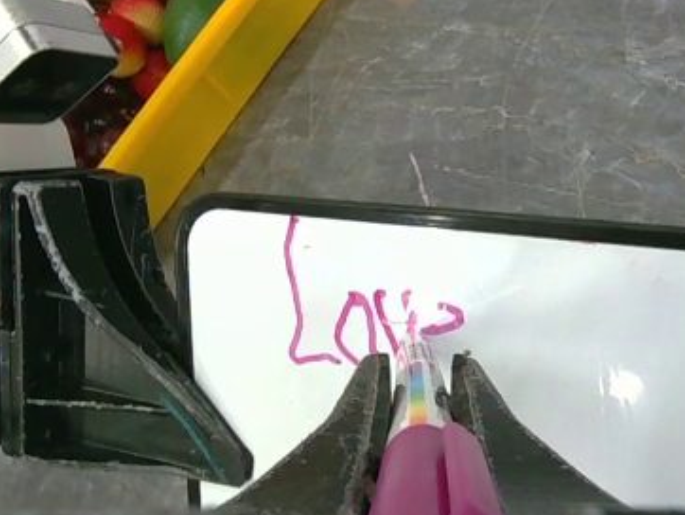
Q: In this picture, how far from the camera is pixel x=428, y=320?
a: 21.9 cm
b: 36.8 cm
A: a
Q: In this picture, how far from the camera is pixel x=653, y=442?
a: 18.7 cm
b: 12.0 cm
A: a
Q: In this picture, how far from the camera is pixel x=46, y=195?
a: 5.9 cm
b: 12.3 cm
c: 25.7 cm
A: c
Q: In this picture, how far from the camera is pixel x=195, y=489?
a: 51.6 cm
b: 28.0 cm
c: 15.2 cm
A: b
